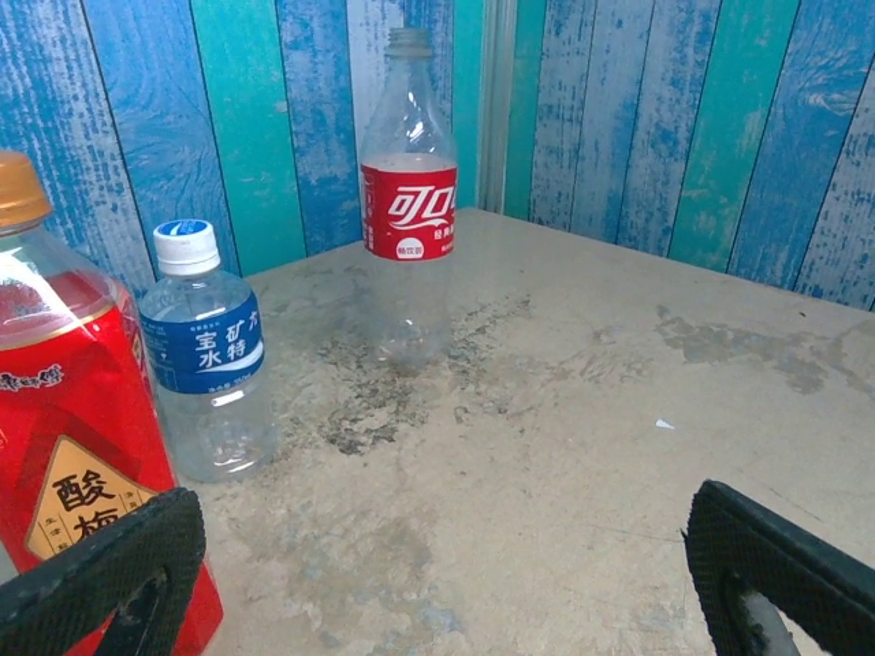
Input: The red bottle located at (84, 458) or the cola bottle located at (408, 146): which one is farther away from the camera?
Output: cola bottle
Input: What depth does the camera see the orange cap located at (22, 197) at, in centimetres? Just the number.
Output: 14.9
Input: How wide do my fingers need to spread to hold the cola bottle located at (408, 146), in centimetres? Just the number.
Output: 6.6
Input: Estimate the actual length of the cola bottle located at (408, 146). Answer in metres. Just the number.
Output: 0.260
